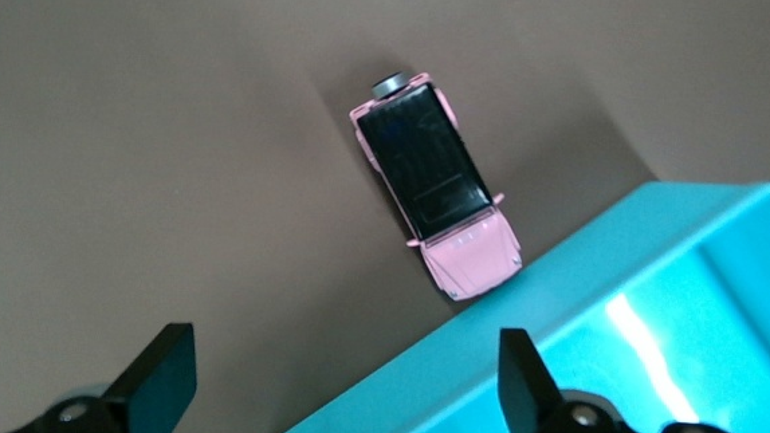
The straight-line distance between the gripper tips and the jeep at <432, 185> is eleven centimetres.
